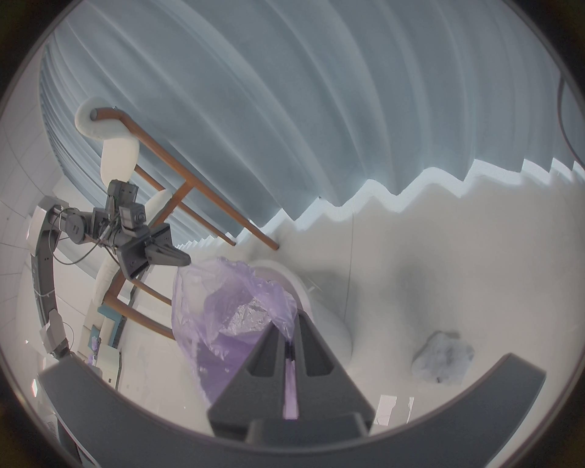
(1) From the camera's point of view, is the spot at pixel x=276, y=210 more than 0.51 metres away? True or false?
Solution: true
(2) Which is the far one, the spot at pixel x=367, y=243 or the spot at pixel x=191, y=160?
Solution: the spot at pixel x=191, y=160
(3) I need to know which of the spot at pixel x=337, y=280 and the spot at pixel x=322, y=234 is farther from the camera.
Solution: the spot at pixel x=322, y=234
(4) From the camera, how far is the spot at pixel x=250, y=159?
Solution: 0.459 metres
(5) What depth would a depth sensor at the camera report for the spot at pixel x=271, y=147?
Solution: 0.448 metres
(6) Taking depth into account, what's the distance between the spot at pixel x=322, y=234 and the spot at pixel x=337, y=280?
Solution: 0.165 metres
